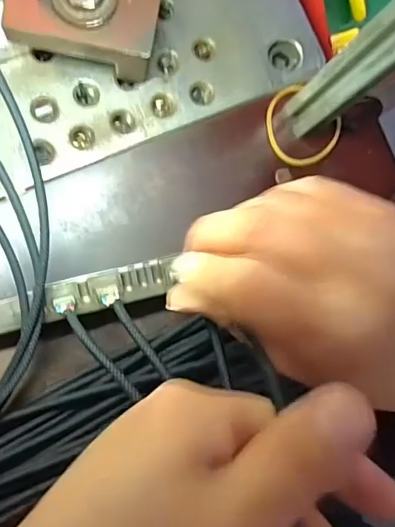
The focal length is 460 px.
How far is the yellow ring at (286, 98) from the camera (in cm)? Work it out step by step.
Edges: (301, 84), (301, 168)
Real span ≈ 4.9 cm
Span in the image = 168 − 84 = 84 px
Distance = focal length × real span ÷ span in the image = 460 × 4.9 ÷ 84 = 26.8 cm
